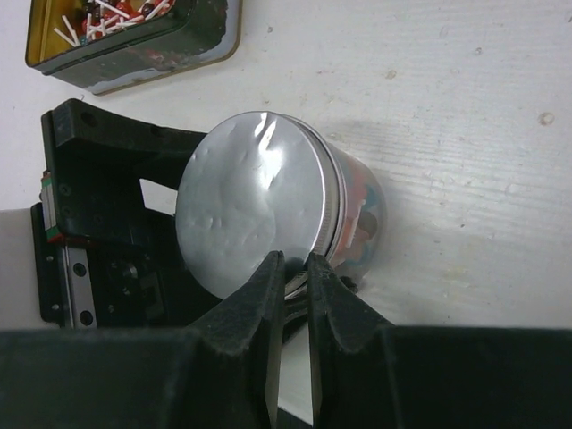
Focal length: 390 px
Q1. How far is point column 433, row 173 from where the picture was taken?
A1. That's 7.4in.

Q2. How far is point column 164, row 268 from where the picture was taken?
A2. That's 7.5in.

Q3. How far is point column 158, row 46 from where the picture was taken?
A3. That's 9.8in.

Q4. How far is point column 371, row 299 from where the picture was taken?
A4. That's 7.7in.

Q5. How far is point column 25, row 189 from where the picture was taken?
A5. That's 15.4in.

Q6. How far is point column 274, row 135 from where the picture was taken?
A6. That's 6.2in.

